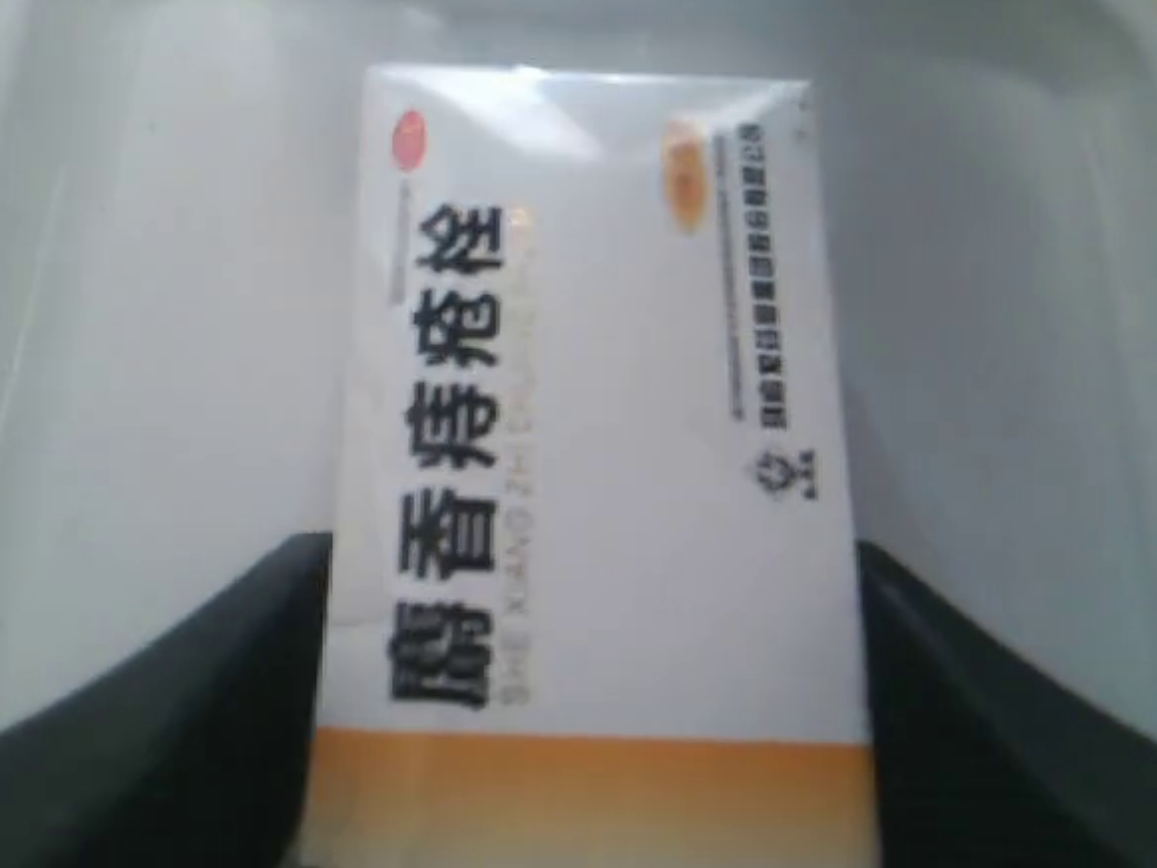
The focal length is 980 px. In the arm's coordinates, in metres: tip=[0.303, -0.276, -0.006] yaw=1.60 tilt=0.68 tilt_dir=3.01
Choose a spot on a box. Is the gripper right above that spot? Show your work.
Box: pixel (588, 409)
Going straight down, the gripper lands at: (597, 607)
Error right in the picture ≈ -0.004 m
Error up in the picture ≈ 0.018 m
Picture right, in the arm's axes = (cos(yaw), sin(yaw)) = (cos(1.60), sin(1.60)) = (-0.029, 1.000)
Picture up, in the arm's axes = (-sin(yaw), cos(yaw)) = (-1.000, -0.029)
Move = error right * picture right + error up * picture up = -0.004 * (-0.029, 1.000) + 0.018 * (-1.000, -0.029) = (-0.018, -0.005) m
New position = tip + move = (0.303, -0.276) + (-0.018, -0.005) = (0.285, -0.281) m
Distance to move = sqrt((-0.018)^2 + (-0.005)^2) = 0.019 m
Lined up (within 0.02 m)? 0.019 < 0.02, so yes
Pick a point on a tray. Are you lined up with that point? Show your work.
Tray: pixel (1028, 210)
Going straight down, the gripper lands at: (597, 607)
Error right in the picture ≈ 0.074 m
Error up in the picture ≈ 0.065 m
Picture right, in the arm's axes = (cos(yaw), sin(yaw)) = (cos(1.60), sin(1.60)) = (-0.029, 1.000)
Picture up, in the arm's axes = (-sin(yaw), cos(yaw)) = (-1.000, -0.029)
Move = error right * picture right + error up * picture up = 0.074 * (-0.029, 1.000) + 0.065 * (-1.000, -0.029) = (-0.067, 0.072) m
New position = tip + move = (0.303, -0.276) + (-0.067, 0.072) = (0.236, -0.204) m
Distance to move = sqrt((-0.067)^2 + 0.072^2) = 0.098 m
Lined up (within 0.02 m)? 0.098 >= 0.02, so no
